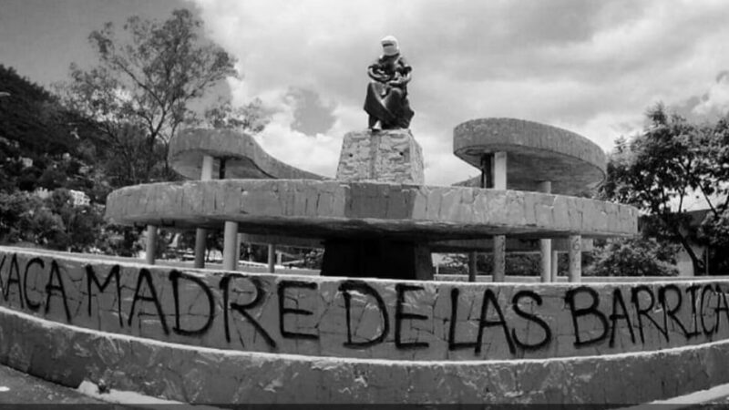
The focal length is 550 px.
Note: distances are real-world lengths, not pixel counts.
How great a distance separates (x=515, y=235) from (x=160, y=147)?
21.1 meters

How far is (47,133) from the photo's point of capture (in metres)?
57.9

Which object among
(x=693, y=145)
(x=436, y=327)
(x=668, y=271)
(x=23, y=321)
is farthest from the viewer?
(x=668, y=271)

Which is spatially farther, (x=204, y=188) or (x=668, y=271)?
(x=668, y=271)

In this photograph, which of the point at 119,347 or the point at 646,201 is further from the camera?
the point at 646,201

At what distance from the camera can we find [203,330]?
6.02 meters

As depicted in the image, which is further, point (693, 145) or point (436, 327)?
point (693, 145)

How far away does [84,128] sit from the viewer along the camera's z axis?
27609mm

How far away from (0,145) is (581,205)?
2100 inches

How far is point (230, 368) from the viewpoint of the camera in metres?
5.66

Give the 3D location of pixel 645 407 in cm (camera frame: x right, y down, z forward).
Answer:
(304, 219, 598)

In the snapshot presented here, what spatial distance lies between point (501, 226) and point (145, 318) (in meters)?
5.29

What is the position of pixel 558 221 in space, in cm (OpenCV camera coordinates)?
(310, 27, 884)

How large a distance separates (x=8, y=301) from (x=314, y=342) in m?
5.24

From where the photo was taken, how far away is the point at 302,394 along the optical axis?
5.49m

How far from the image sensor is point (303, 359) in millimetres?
5570

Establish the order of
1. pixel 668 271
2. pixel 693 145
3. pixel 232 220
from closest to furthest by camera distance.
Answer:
pixel 232 220
pixel 693 145
pixel 668 271

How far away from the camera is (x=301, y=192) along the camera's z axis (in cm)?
806

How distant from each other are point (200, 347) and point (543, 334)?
3.68 meters

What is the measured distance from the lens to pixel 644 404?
611 centimetres

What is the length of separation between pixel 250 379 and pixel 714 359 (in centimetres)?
599

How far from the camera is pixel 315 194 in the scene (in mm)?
8016

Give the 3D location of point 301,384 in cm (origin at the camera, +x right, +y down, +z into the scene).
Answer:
(-63, 180, 551)
